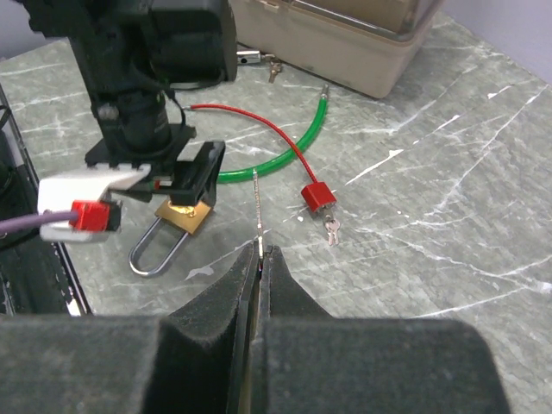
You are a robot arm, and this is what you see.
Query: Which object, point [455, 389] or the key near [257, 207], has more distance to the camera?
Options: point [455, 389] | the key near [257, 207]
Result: the key near [257, 207]
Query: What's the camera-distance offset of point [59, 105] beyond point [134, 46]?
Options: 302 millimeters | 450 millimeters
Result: 302 millimeters
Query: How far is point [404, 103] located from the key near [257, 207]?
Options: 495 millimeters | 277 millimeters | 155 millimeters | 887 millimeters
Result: 277 millimeters
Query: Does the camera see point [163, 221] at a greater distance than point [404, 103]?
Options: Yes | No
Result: No
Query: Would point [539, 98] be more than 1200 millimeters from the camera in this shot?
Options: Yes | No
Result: No
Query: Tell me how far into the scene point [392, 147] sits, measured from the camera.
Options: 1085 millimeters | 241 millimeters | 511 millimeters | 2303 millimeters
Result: 511 millimeters
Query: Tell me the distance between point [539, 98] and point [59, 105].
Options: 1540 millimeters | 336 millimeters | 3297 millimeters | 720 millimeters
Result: 720 millimeters
